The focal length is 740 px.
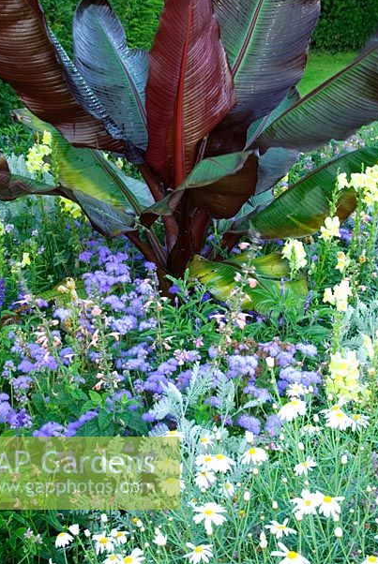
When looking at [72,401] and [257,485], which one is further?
[72,401]

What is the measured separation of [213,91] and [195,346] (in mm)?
1049

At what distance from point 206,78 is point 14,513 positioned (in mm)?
1811

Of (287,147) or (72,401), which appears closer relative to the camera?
(72,401)

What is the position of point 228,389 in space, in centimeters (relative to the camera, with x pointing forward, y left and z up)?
(234, -13, -34)

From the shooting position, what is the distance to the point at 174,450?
211 cm

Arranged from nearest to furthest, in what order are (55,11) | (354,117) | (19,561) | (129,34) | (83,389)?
(19,561) → (83,389) → (354,117) → (55,11) → (129,34)

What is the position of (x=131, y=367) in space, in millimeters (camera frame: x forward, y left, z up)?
(2510, 194, -292)

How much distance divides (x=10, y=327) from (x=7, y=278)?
2.15 ft

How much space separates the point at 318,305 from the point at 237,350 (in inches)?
21.9

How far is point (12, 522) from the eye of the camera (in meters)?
2.14

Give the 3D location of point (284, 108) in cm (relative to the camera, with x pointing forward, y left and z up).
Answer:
(392, -51, 92)

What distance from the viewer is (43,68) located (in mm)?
3133

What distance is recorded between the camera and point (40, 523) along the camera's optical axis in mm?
2219

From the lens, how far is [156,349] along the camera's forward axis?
2.87 metres

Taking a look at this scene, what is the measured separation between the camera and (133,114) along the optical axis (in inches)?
137

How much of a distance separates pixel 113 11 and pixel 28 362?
2020 mm

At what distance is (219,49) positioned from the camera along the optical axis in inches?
115

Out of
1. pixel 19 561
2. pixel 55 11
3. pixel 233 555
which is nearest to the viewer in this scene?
pixel 233 555

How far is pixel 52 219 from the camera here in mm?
4050

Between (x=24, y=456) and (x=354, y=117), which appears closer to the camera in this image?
(x=24, y=456)

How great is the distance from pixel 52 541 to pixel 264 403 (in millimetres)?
850

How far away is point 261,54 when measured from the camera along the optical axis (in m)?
3.53
